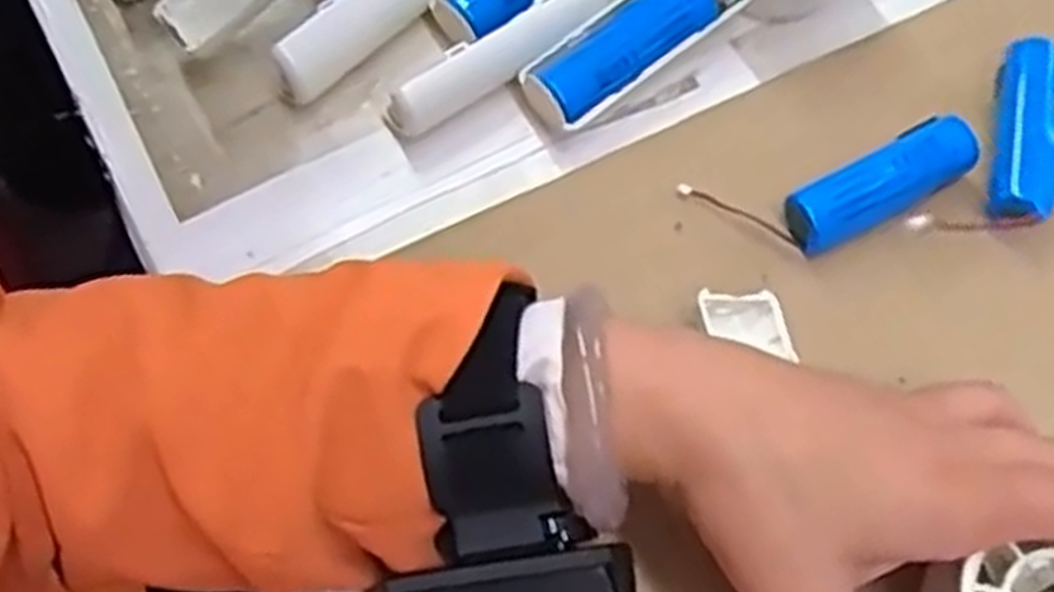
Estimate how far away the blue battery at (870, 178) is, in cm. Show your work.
Edges: (790, 236), (976, 136)
Actual span ≈ 7.8 cm
Span in the image = √((976 − 790)² + (236 − 136)²) = 211 px
Focal length ≈ 1140 px
Depth = focal length × actual span / span in the image = 1140 × 7.8 / 211 = 42.1 cm
